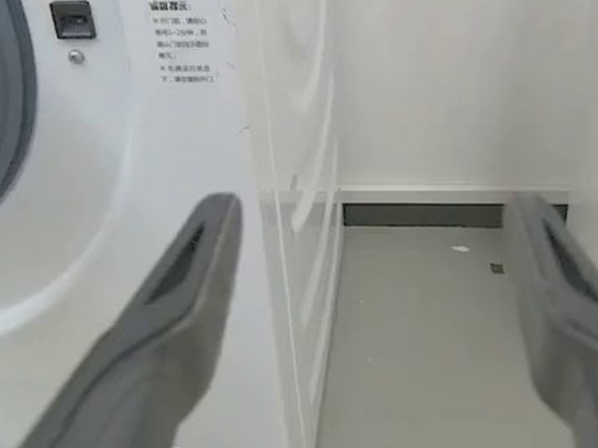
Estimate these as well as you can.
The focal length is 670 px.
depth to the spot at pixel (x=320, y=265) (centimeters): 72.5
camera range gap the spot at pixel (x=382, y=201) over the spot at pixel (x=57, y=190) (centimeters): 55.9
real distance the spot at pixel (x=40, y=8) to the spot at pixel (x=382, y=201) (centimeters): 69.3
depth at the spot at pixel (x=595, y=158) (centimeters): 67.4
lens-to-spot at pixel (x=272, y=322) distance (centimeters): 48.3
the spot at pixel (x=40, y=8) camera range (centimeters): 39.2
